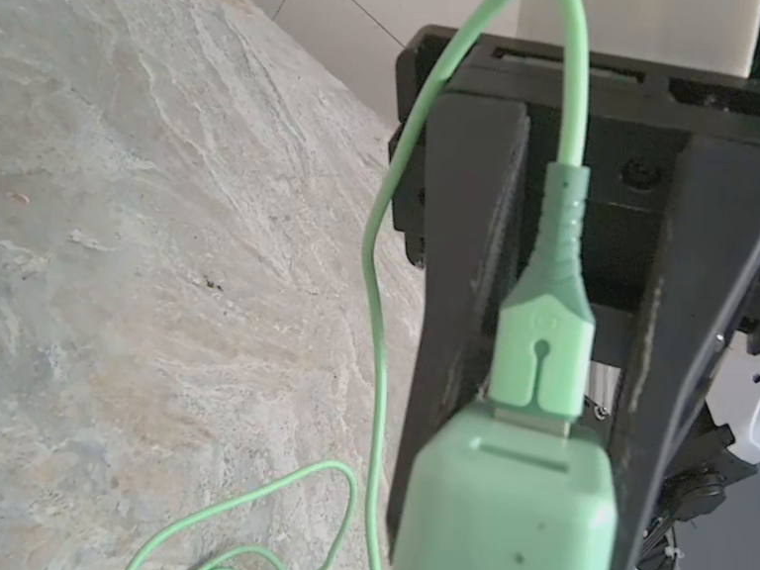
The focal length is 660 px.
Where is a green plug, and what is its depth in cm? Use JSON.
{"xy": [543, 334], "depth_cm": 8.6}
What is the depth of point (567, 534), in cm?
7.5
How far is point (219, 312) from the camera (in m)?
0.424
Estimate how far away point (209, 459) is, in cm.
36.7
